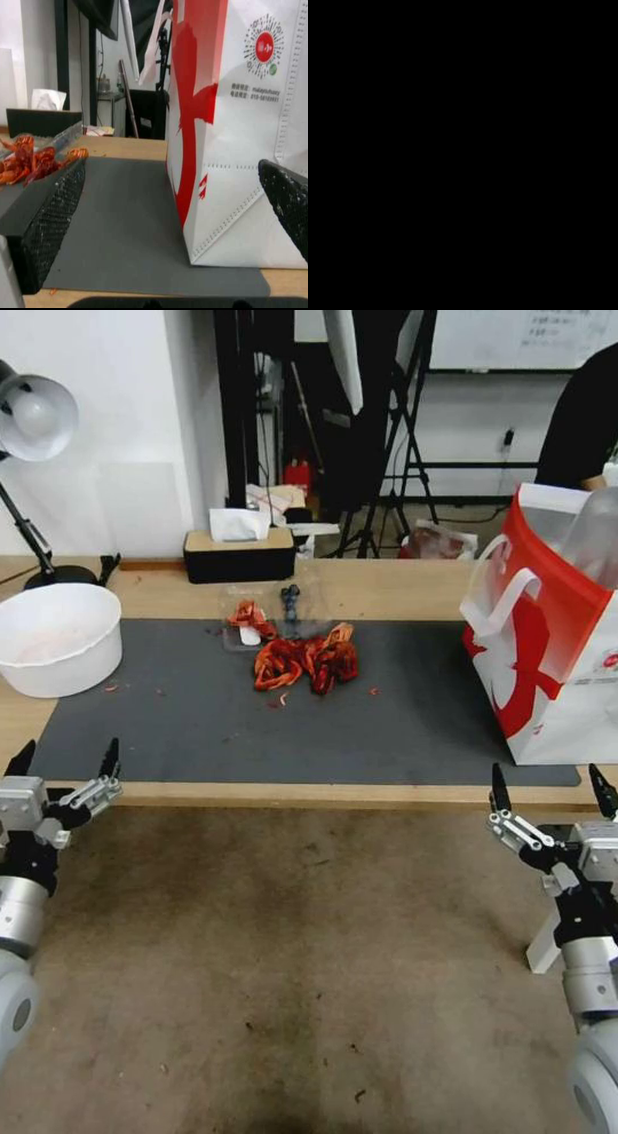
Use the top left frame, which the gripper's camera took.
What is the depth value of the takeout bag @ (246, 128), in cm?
22.8 cm
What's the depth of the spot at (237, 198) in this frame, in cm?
24.0 cm
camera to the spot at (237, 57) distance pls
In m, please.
0.213 m
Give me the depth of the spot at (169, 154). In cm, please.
39.1 cm
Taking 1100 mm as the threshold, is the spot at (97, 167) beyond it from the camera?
No
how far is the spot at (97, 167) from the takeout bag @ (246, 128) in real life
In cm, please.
40.0 cm
